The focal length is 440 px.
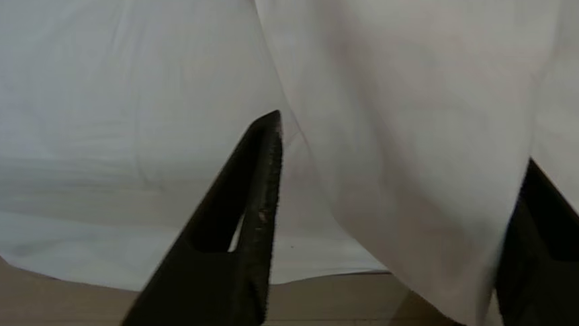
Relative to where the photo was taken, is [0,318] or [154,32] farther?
[0,318]

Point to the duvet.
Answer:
(414,97)

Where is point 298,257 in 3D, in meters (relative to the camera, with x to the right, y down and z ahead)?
(0.011, 0.101, 0.479)

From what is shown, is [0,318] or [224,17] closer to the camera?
[224,17]

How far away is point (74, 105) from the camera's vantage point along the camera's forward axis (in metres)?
0.337

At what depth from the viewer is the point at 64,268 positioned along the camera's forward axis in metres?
0.550

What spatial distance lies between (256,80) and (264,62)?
0.047ft

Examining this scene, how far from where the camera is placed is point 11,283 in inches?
36.72

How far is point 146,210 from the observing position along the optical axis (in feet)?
1.284

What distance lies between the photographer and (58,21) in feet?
1.175

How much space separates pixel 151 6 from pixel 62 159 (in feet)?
0.433

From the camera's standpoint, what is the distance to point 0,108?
1.156 ft

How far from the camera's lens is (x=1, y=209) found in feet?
1.334

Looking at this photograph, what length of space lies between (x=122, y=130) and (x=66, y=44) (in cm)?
8.6

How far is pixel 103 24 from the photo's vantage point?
0.348 m

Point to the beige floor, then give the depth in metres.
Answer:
[5,312], 0.914 metres

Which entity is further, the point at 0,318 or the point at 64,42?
the point at 0,318

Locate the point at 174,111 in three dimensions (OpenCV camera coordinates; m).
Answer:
(-0.081, -0.036, 0.319)

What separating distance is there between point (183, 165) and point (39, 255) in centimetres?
30.1
